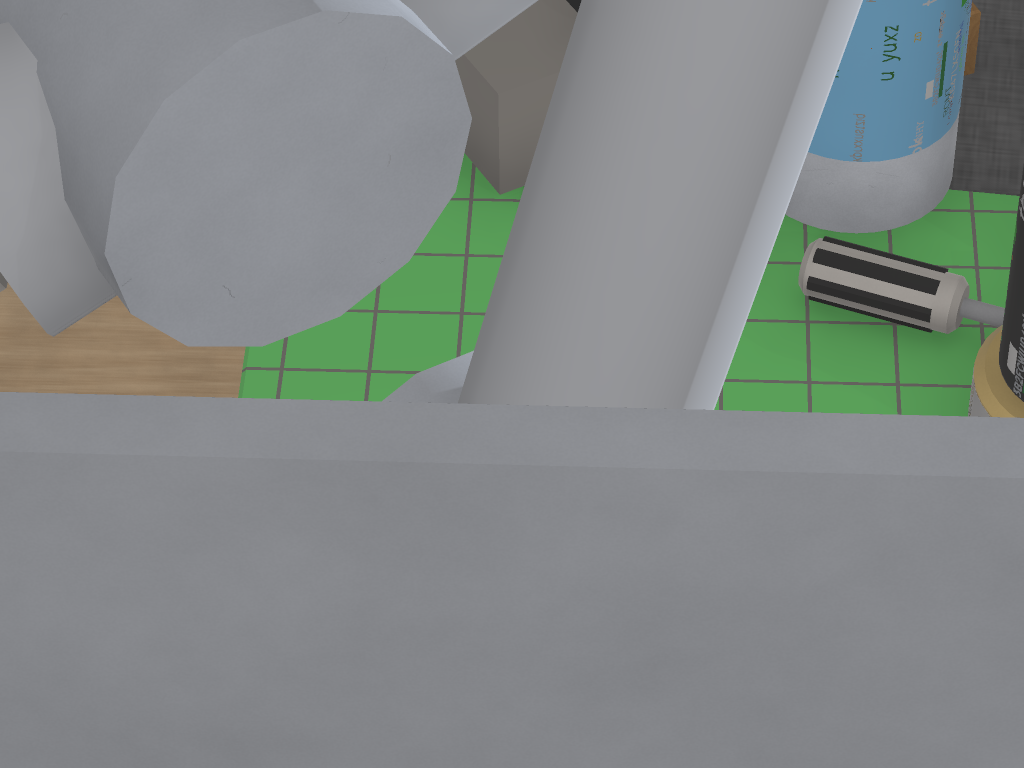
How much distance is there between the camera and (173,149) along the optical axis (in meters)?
0.800

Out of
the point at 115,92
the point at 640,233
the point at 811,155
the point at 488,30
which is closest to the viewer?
the point at 115,92

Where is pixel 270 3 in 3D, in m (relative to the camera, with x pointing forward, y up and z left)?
(0.799, 0.092, 0.058)

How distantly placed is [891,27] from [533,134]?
0.170m

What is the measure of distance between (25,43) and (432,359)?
540 mm

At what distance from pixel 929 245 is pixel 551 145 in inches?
17.45

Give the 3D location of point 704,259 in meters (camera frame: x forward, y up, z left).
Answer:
(0.986, 0.037, -0.057)

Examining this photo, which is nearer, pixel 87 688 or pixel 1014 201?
pixel 87 688

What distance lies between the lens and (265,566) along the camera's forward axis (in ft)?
2.648

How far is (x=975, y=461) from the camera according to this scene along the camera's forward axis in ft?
2.551

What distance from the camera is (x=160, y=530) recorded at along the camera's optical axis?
2.623ft

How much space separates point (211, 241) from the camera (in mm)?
826

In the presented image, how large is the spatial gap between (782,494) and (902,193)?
634 millimetres

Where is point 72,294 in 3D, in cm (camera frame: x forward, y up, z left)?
(84.2, 2.3, 11.2)

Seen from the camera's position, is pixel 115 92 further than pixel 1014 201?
No

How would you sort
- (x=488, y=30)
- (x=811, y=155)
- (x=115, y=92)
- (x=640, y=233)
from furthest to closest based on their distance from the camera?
(x=811, y=155) > (x=640, y=233) > (x=488, y=30) > (x=115, y=92)

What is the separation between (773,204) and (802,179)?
1.356ft

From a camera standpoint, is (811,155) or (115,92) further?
(811,155)

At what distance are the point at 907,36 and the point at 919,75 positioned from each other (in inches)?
0.94

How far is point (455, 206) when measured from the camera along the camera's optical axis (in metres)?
1.425

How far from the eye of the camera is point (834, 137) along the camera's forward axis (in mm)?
1374

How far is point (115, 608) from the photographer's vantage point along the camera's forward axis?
2.692ft

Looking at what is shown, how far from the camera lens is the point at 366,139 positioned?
83.2 centimetres
